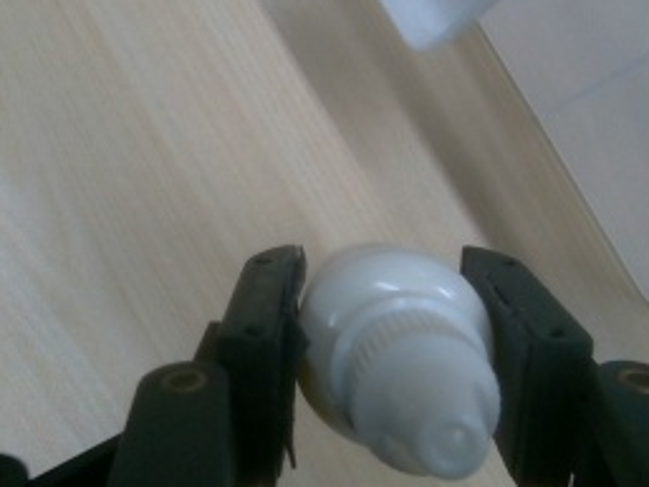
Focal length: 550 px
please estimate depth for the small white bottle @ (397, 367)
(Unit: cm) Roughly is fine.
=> I'd say 7 centimeters.
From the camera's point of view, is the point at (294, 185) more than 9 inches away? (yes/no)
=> no
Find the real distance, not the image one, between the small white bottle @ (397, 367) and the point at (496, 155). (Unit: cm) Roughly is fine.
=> I get 12 centimeters.
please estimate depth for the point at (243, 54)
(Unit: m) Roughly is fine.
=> The point at (243, 54) sits about 0.17 meters away.
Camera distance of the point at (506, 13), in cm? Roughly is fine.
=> About 17 centimeters.
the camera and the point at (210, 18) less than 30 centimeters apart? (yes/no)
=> yes
